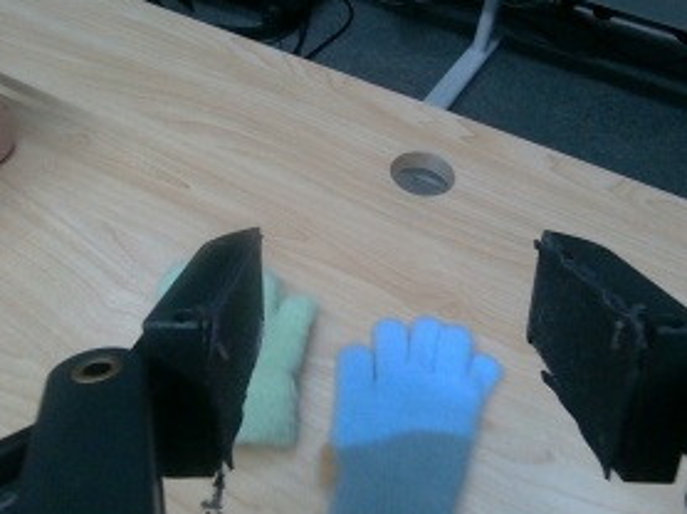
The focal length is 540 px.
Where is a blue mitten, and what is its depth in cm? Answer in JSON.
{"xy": [416, 384], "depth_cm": 28.9}
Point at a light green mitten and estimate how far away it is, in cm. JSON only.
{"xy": [270, 404], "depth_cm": 26.9}
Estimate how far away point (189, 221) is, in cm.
36.6
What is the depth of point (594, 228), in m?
0.389
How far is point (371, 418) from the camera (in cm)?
27.8
